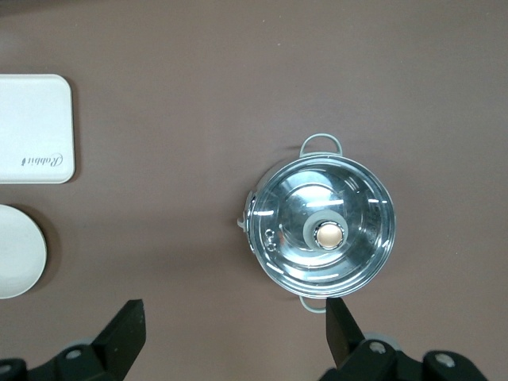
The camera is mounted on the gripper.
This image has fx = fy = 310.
Q: Is the gripper lined up with the pot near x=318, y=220 to within 5 cm? Answer in JSON.
A: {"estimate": false}
Q: Can you tell how far the pot is from the camera in centimeters? Answer in JSON.
A: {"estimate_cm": 47.7}
